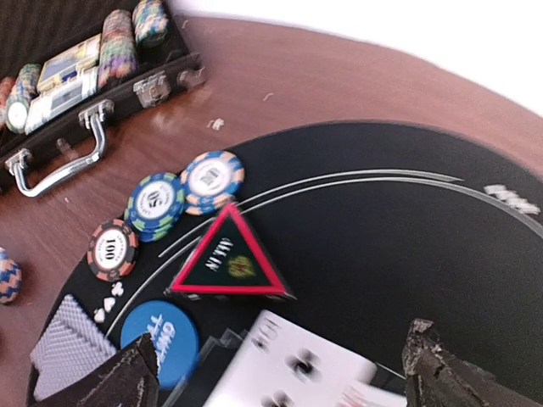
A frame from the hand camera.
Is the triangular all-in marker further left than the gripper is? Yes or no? Yes.
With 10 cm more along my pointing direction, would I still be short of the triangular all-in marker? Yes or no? No.
